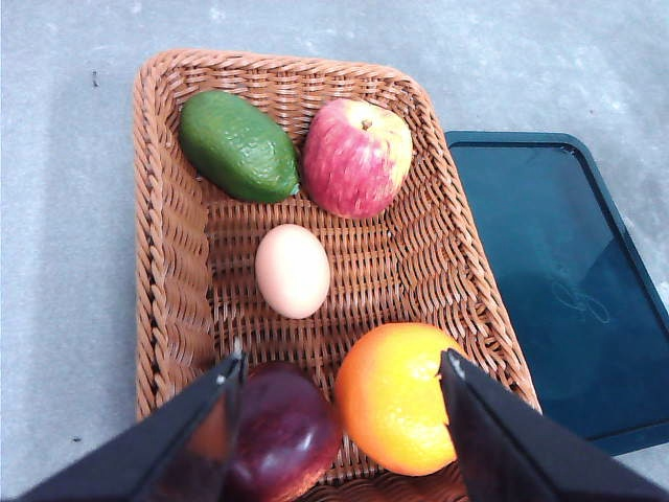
**Depth of the surface at (314, 447) from the viewer? Answer in a sentence.**
In this image, the depth of the surface at (314, 447) is roughly 8.4 inches.

**distance camera the surface at (341, 253)
Answer in a sentence.**
The camera's distance to the surface at (341, 253) comes out to 13.0 inches.

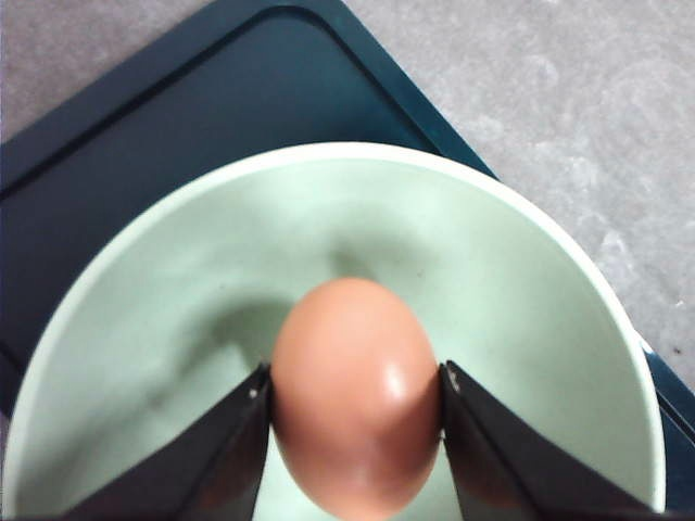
**Depth of the surface at (608, 434) from the viewer? Answer in a sentence.**
In this image, the depth of the surface at (608, 434) is roughly 4.6 inches.

**distance camera the surface at (75, 350)
Answer in a sentence.**
The camera's distance to the surface at (75, 350) comes out to 4.0 inches.

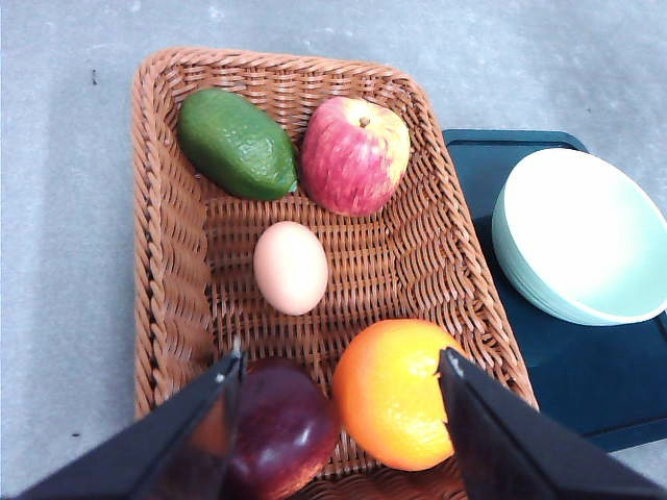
**Depth of the surface at (117, 86) from the viewer? Answer in a sentence.**
In this image, the depth of the surface at (117, 86) is roughly 14.0 inches.

**distance camera the surface at (339, 431)
Answer in a sentence.**
The camera's distance to the surface at (339, 431) comes out to 9.2 inches.

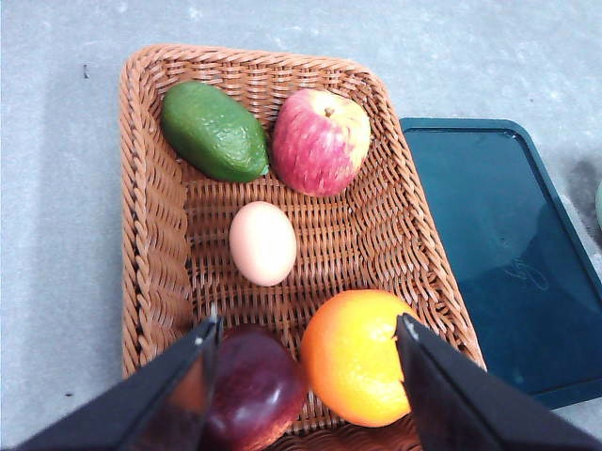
**Depth of the surface at (37, 75) from the viewer? Answer in a sentence.**
In this image, the depth of the surface at (37, 75) is roughly 13.4 inches.

**distance camera the surface at (88, 326)
Answer in a sentence.**
The camera's distance to the surface at (88, 326) comes out to 10.6 inches.

